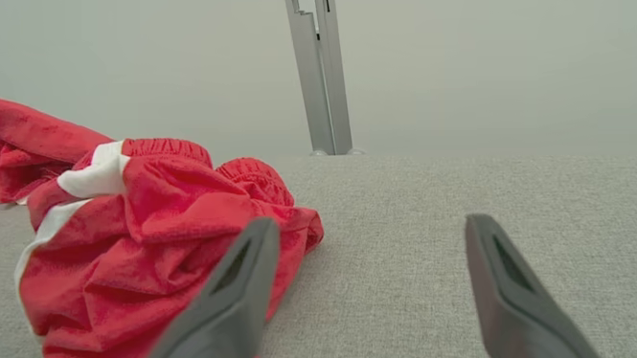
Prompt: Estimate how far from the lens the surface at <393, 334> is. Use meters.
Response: 0.253 m

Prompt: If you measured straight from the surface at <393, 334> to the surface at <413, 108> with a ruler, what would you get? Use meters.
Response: 0.553 m

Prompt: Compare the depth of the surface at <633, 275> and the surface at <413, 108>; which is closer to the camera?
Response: The surface at <633, 275>

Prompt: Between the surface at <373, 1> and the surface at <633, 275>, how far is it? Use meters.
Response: 0.552 m

